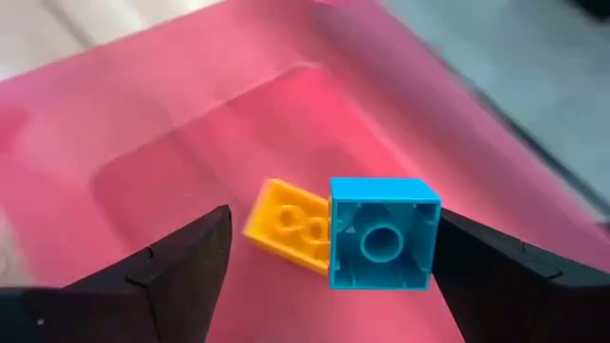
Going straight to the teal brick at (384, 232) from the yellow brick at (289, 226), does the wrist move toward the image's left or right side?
Right
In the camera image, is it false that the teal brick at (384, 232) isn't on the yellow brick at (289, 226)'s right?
Yes
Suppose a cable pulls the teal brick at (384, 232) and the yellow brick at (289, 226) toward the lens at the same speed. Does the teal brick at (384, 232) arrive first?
Yes
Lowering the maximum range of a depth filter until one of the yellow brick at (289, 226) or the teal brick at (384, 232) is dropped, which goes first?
The yellow brick
